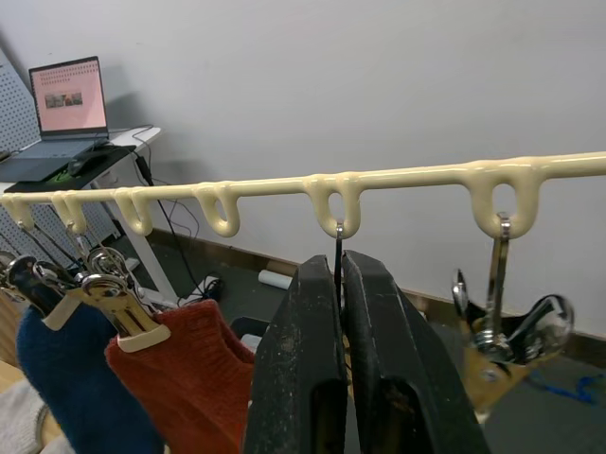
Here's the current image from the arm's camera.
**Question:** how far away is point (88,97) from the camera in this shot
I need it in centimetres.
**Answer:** 100.1 cm.

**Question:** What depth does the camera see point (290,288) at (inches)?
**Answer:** 3.2 in.

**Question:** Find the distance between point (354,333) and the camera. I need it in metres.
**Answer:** 0.073 m.

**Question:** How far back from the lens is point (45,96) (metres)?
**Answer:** 1.035 m.

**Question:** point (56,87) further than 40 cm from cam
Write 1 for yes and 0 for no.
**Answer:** 1

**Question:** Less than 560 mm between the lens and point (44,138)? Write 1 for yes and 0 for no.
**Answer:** 0

